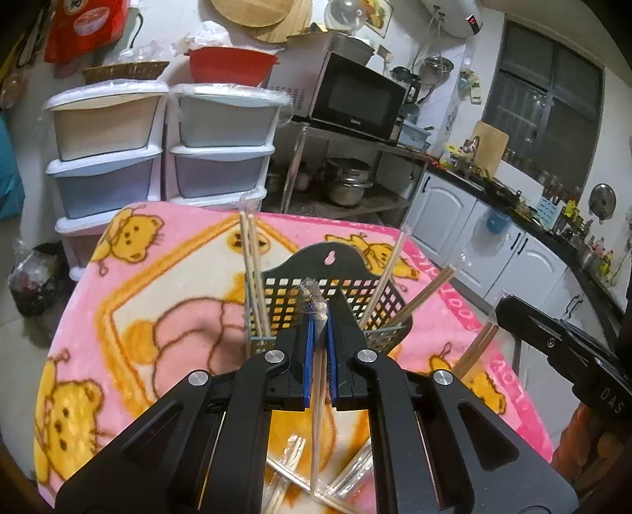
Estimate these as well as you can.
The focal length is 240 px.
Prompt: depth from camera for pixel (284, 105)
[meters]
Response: Looks like 0.618 meters.

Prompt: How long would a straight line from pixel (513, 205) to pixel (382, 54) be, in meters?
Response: Looks like 1.291 meters.

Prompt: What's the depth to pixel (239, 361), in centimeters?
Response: That's 27.3 centimeters.

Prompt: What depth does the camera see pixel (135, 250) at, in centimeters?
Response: Maybe 37.1 centimeters.

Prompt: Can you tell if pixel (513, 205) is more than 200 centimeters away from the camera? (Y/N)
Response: N.

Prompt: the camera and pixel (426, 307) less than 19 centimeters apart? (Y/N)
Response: N.

